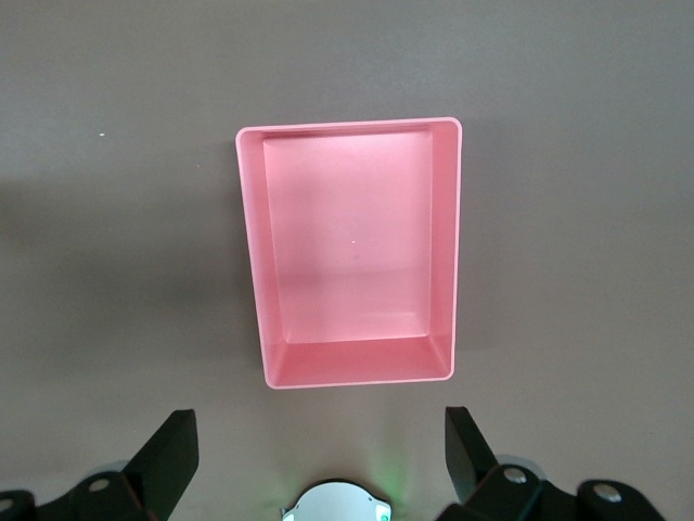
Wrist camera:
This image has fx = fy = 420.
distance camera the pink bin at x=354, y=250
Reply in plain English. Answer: The distance from the camera to the pink bin at x=354, y=250 is 0.583 m.
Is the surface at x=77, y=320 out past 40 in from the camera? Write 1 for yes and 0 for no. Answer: 0
